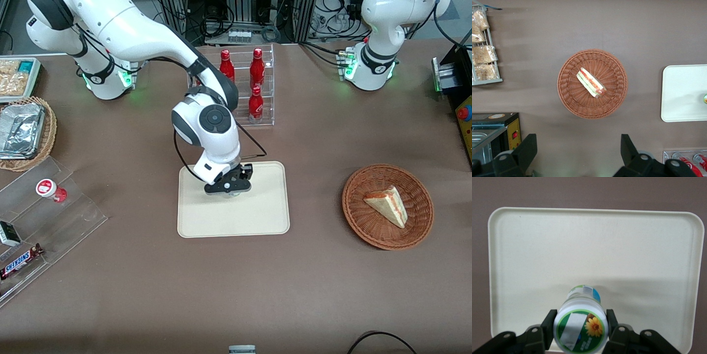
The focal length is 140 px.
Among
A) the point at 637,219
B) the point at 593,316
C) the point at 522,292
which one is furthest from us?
the point at 522,292

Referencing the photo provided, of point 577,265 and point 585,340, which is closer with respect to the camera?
point 585,340

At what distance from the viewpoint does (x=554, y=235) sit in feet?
0.871

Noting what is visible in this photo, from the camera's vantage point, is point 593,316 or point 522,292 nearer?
point 593,316

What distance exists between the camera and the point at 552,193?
10.26 inches

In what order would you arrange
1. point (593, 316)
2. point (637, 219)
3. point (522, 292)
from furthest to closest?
point (522, 292) → point (637, 219) → point (593, 316)

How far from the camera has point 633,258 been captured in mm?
262

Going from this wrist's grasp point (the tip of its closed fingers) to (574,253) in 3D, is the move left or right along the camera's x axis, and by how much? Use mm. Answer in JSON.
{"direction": "left", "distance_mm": 22}

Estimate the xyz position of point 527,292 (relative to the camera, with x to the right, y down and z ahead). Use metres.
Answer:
(-0.126, 0.052, 0.277)

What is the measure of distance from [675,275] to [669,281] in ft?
0.047

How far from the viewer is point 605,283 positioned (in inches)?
10.56

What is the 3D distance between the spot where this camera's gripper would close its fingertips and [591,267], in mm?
123

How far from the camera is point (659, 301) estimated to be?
26.6cm

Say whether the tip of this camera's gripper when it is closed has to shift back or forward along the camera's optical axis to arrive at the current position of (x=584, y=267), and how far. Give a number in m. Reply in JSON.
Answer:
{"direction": "forward", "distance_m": 0.113}

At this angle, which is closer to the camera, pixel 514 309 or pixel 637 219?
pixel 637 219

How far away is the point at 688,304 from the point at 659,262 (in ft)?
0.322

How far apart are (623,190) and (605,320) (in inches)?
8.96

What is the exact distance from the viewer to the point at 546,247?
0.880 feet

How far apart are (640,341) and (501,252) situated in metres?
0.283

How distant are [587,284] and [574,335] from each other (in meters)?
0.141

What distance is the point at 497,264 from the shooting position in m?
0.273

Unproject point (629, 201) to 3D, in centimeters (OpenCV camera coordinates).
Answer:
(7.0, -11.7, 25.5)

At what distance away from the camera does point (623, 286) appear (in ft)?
0.877

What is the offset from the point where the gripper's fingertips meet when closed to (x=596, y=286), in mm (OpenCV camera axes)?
(20, -14, 115)

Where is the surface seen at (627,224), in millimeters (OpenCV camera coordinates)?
(67, -75, 257)

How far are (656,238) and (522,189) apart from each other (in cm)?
26.5

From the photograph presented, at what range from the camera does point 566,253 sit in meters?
0.267
